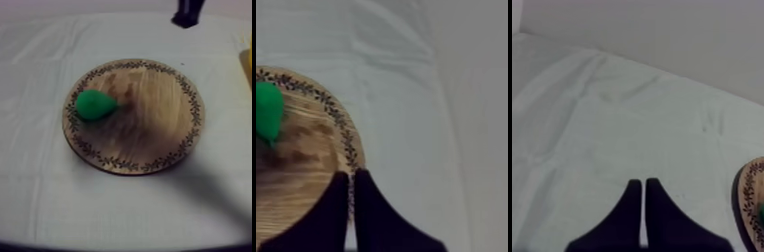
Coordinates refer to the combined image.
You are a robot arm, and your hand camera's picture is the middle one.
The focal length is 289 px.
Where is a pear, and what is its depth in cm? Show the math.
Pixel: (263, 108)
Edges: (259, 135), (263, 81)
Size in pixels = sqrt((263 - 259)**2 + (135 - 81)**2) = 54 px
True size ~ 7.5 cm
Depth = focal length * true size / size in pixels = 289 * 7.5 / 54 = 40.1 cm
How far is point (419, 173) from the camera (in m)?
0.529
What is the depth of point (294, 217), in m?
0.397
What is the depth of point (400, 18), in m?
0.595
